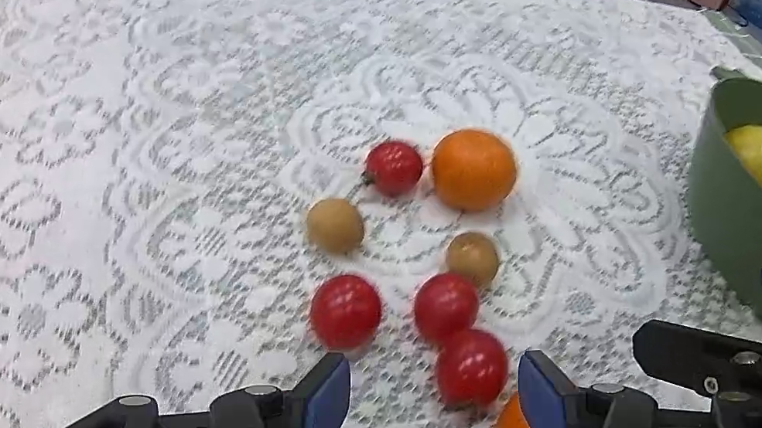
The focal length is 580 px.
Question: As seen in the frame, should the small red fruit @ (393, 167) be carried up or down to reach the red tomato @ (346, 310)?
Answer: down

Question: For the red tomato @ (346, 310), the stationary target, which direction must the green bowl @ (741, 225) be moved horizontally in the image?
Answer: left

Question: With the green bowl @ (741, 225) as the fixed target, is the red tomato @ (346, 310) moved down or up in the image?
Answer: up

